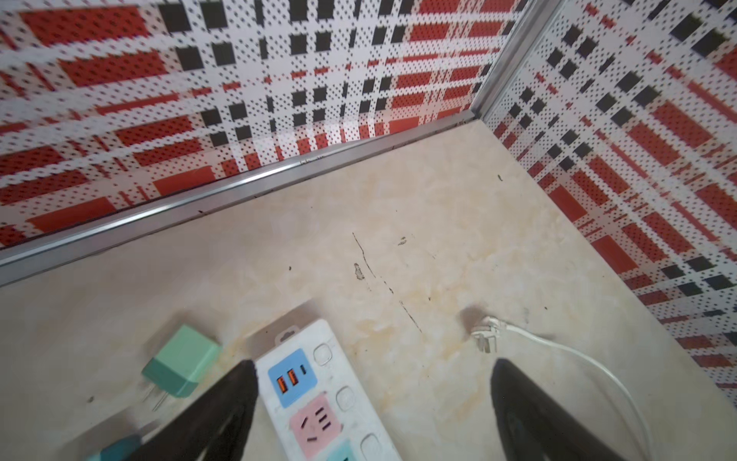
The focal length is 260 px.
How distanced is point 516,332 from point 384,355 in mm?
179

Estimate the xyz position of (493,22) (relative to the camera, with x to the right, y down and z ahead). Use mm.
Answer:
(191, -307, 416)

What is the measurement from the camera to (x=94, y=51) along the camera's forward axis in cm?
20.7

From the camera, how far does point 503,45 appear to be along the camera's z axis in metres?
0.47

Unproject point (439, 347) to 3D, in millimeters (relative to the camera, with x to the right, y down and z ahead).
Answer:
(77, 133, 308)

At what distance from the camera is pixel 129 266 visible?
276mm

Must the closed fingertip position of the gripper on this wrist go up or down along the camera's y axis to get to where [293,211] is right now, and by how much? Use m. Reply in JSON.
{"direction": "up", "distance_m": 0.071}

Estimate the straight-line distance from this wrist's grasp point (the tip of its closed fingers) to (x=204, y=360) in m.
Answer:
0.22

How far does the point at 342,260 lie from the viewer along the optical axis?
0.33 meters

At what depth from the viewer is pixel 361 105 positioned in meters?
0.42

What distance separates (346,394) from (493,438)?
6.72 inches

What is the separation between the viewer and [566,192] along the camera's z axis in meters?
0.51

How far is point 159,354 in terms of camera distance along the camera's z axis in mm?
226

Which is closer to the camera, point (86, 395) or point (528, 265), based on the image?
point (86, 395)

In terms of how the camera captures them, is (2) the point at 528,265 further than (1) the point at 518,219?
No

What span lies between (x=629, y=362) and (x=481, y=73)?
1.616 feet

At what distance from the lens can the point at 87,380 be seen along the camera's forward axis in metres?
0.23

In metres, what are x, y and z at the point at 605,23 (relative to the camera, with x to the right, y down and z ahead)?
(0.337, -0.279, 0.379)

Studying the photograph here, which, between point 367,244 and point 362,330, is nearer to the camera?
point 362,330

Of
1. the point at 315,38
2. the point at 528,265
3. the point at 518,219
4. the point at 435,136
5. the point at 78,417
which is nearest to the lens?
the point at 78,417

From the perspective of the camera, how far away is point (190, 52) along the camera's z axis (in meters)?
0.24

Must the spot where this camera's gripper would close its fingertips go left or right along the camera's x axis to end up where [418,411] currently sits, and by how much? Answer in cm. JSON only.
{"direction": "right", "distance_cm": 4.8}

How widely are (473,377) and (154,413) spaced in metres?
0.32

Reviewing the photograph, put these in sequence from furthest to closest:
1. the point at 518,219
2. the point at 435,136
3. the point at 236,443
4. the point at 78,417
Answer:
the point at 435,136 → the point at 518,219 → the point at 78,417 → the point at 236,443

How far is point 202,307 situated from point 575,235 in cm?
55.1

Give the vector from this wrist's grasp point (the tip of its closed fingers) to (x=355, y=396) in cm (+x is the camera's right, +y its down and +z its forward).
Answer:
(-1.8, 9.9, 15.2)

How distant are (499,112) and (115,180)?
652 mm
